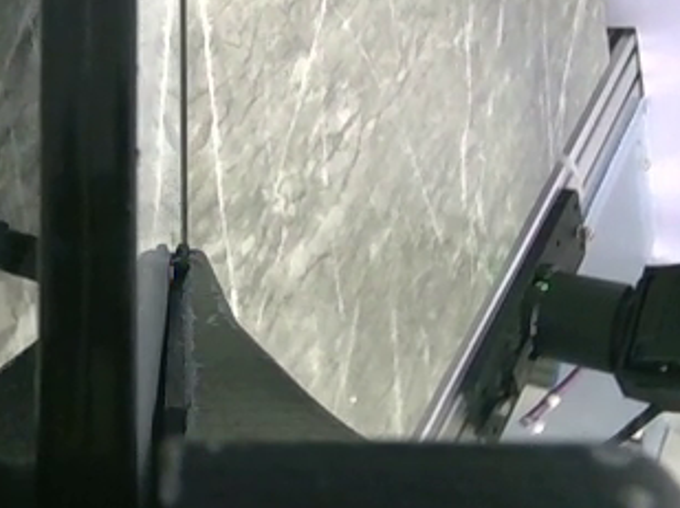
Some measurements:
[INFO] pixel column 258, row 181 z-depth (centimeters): 36
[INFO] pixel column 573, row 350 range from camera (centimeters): 61
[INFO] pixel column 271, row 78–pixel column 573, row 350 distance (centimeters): 34
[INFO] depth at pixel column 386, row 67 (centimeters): 43
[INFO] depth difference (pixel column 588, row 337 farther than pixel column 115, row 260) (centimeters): 54
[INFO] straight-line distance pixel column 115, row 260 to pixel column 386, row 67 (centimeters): 39
